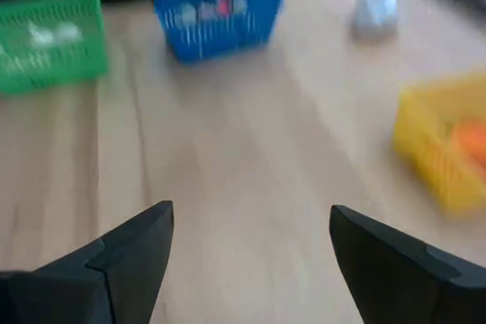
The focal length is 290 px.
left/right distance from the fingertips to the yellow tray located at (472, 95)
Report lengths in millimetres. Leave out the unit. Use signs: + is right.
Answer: +224
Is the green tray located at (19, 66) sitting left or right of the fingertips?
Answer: left
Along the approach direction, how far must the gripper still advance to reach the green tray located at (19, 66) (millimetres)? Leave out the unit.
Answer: 236
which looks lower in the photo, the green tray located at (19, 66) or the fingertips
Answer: the fingertips
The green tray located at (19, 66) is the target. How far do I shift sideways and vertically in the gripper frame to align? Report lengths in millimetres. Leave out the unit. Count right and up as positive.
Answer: (-237, +45)
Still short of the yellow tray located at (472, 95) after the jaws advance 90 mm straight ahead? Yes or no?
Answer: yes
